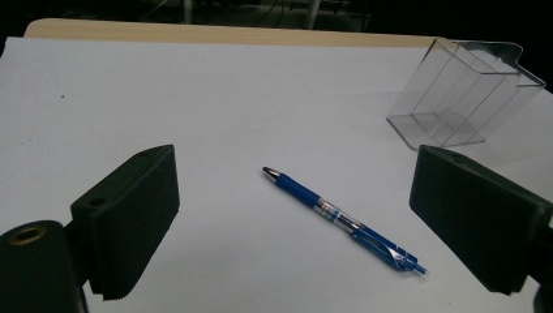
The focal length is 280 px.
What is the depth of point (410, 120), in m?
0.337
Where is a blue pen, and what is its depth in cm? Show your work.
Location: (342, 219)
Edges: (263, 168), (422, 274)
Apparent span = sqrt((422 - 263)**2 + (274 - 168)**2) = 191 px
Real span ~ 15.3 cm
Distance = focal length * real span / apparent span = 280 * 15.3 / 191 = 22.4 cm
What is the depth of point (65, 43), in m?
0.320
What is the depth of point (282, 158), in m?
0.271
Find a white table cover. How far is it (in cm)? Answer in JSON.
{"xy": [196, 91], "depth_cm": 31.1}
